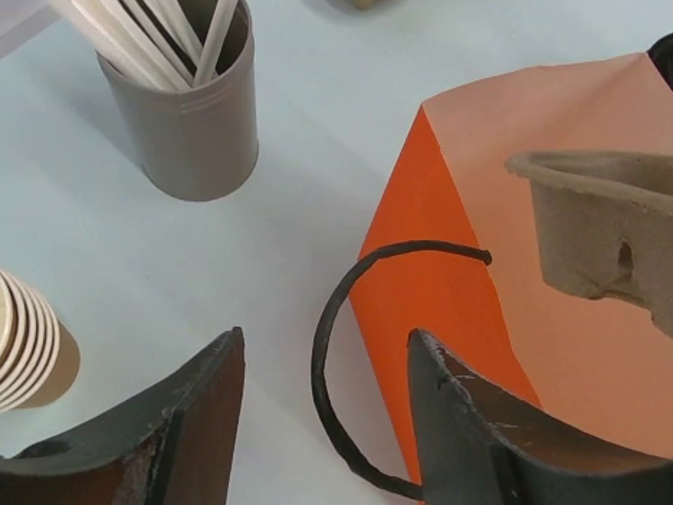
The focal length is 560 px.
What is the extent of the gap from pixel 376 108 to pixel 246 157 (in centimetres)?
14.4

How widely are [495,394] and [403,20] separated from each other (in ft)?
1.808

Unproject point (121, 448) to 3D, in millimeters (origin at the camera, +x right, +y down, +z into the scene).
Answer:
(-29, 26, 74)

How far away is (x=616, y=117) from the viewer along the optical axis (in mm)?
245

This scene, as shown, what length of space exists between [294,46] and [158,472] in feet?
1.753

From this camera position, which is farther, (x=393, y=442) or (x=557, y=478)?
(x=393, y=442)

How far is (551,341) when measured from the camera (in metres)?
0.208

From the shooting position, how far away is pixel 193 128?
38.9 centimetres

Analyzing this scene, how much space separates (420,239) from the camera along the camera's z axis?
0.900 feet

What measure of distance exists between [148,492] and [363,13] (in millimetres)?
580

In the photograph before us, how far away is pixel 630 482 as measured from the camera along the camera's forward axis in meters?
0.042

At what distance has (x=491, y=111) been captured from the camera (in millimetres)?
238

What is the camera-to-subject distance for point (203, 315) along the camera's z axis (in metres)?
0.455

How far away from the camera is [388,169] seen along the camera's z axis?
52.2cm

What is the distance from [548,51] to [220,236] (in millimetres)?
391

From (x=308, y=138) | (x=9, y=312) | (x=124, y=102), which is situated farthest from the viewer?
(x=308, y=138)

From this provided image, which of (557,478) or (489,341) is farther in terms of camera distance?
(489,341)

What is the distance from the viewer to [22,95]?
508 mm

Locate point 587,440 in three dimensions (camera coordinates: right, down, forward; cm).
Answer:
(3.6, 2.7, 8.0)

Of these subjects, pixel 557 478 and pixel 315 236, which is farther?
pixel 315 236

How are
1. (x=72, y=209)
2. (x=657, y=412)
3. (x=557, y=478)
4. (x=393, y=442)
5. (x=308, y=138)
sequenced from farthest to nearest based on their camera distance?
(x=308, y=138) → (x=72, y=209) → (x=393, y=442) → (x=657, y=412) → (x=557, y=478)

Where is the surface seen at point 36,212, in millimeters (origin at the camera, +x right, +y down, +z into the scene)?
(-253, -34, 470)

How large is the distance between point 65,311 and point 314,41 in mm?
343
